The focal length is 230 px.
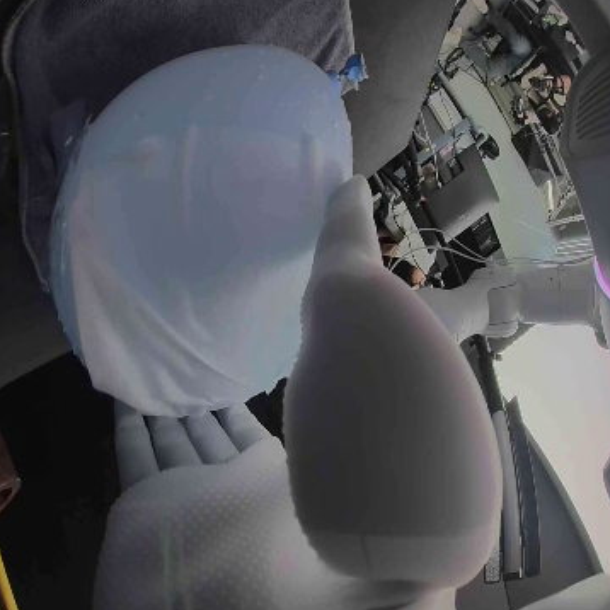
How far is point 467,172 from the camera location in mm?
1056

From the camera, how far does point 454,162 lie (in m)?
1.092

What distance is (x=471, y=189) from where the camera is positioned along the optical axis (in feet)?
3.464

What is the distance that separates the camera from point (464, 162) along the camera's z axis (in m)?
1.060
